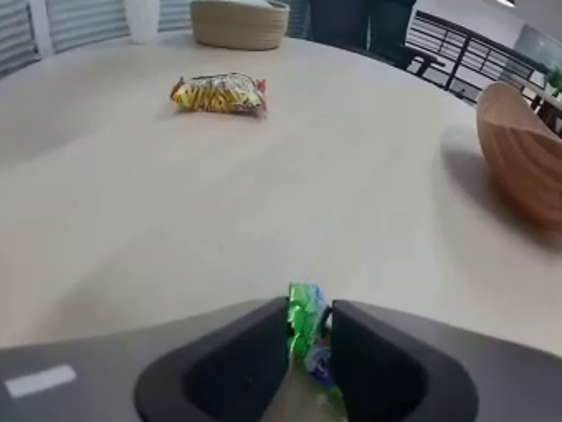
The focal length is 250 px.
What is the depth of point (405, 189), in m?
0.213
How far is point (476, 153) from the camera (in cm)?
30.9
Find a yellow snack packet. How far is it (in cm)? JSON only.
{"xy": [220, 96], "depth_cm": 23.9}
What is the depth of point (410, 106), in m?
0.386
